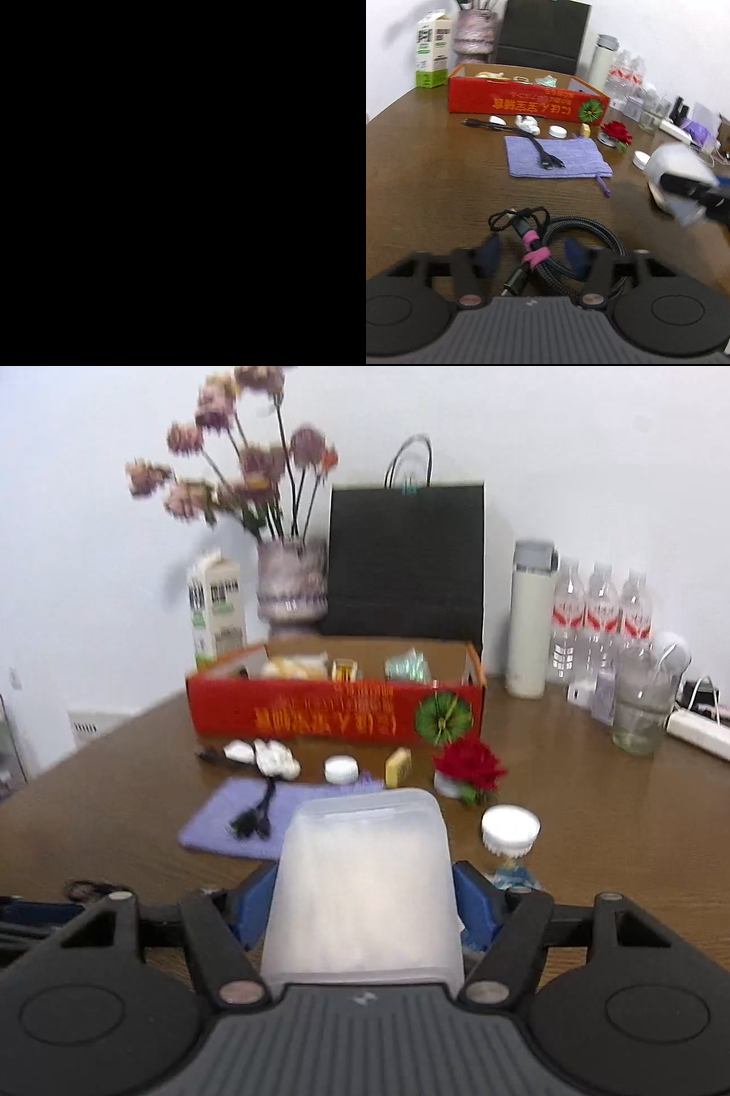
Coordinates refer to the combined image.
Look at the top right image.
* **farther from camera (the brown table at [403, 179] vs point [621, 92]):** point [621, 92]
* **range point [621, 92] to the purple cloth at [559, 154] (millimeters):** 602
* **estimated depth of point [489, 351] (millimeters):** 36
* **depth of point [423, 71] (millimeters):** 443
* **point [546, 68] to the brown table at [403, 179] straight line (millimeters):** 550
